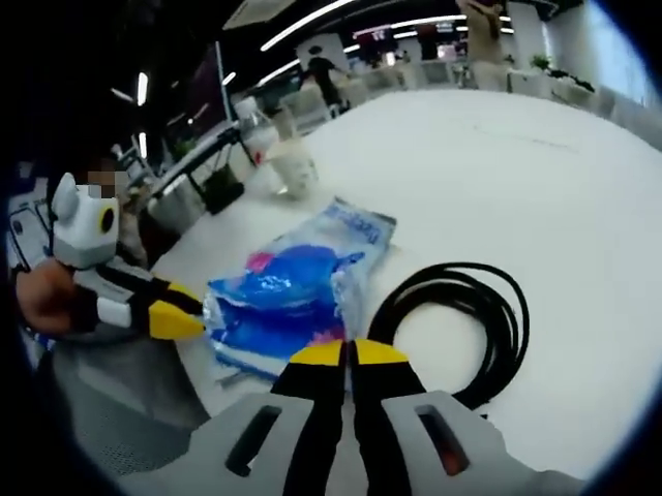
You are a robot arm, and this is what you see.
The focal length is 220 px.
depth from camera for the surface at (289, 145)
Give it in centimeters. About 32 centimeters.
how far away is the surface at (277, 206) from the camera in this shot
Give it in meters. About 0.34 meters.
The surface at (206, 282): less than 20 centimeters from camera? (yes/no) No.
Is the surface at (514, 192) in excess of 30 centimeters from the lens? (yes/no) No.
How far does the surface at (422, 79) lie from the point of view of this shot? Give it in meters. About 1.84 meters.
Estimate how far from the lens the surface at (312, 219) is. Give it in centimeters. About 26 centimeters.
